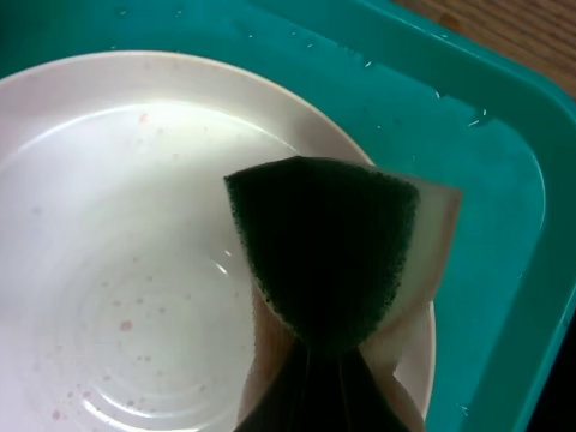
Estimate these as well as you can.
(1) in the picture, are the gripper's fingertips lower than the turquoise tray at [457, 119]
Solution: Yes.
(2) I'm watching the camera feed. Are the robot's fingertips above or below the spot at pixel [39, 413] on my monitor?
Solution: The robot's fingertips appear above the spot at pixel [39, 413] in the picture.
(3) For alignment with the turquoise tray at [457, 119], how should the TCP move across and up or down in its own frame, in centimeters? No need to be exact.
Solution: It's 5 centimeters right and 4 centimeters up in the gripper's frame.
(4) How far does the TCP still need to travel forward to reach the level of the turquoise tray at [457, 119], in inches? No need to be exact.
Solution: The turquoise tray at [457, 119]: 3 inches.
